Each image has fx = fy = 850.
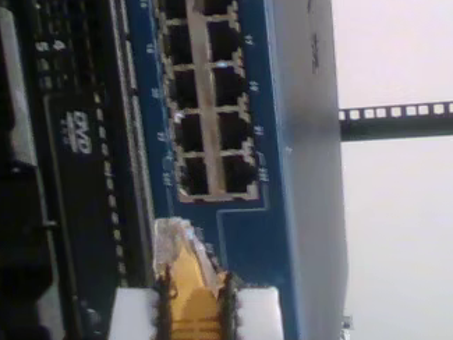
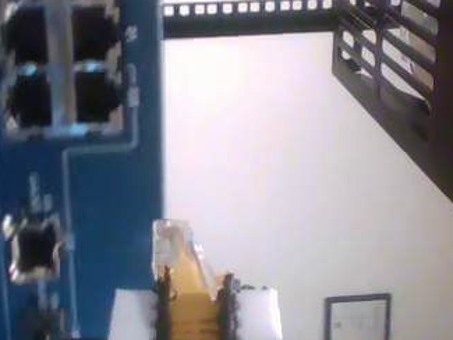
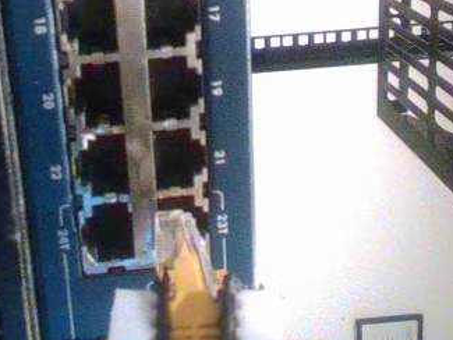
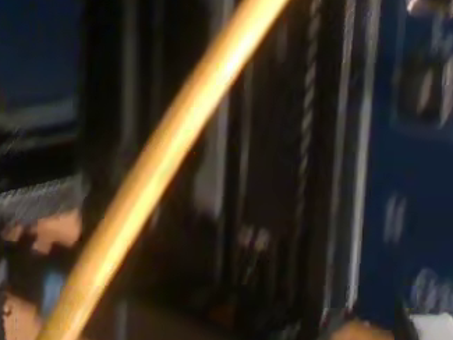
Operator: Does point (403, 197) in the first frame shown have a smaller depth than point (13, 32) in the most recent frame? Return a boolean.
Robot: false
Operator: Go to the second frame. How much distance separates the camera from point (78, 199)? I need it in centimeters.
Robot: 19.0 centimeters
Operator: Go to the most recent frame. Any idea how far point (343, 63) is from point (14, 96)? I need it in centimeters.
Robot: 20.3 centimeters
